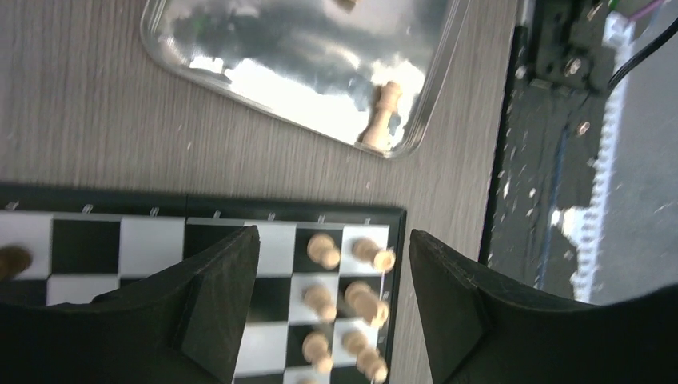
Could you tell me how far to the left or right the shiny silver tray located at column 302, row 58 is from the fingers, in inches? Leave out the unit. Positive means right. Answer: -0.8
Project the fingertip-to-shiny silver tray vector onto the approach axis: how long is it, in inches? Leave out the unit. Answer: 5.0
